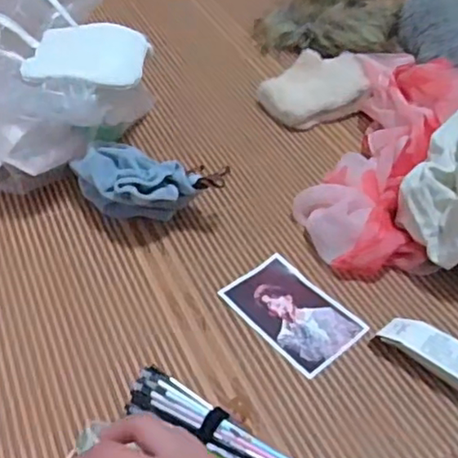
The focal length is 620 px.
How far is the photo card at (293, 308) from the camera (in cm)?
51.3
